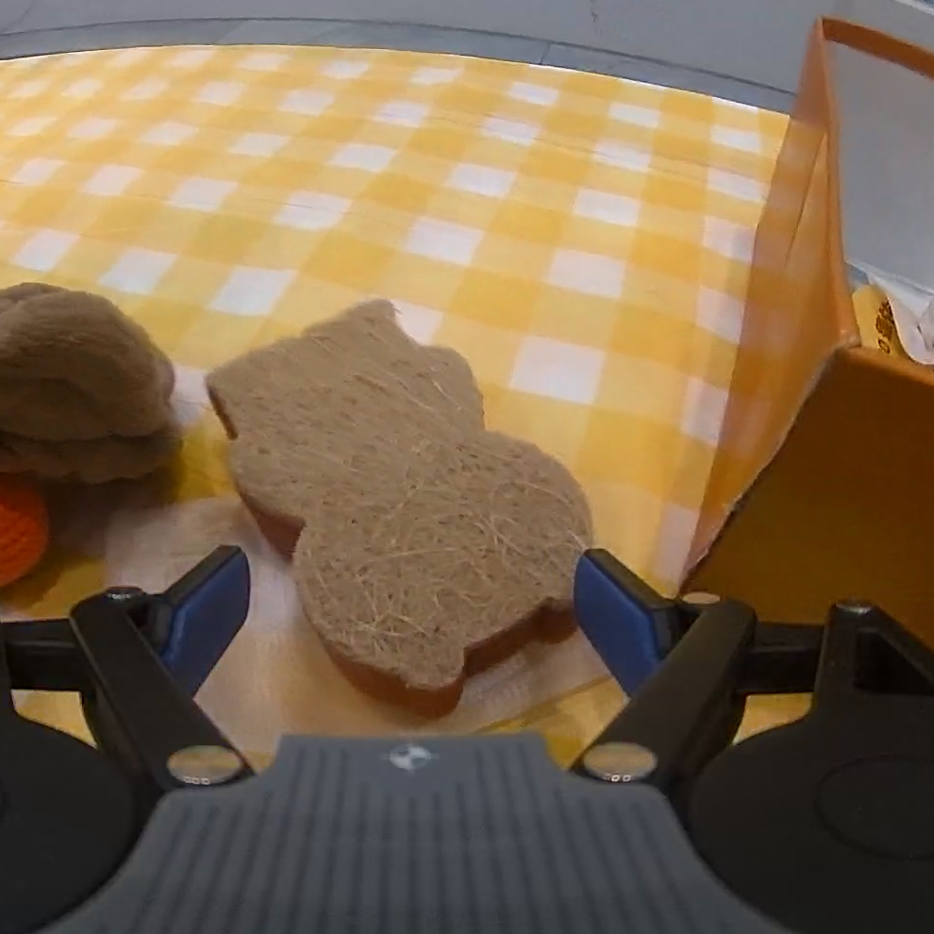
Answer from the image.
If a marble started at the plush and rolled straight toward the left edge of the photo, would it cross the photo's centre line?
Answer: No.
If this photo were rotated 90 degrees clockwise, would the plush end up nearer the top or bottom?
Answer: Top.
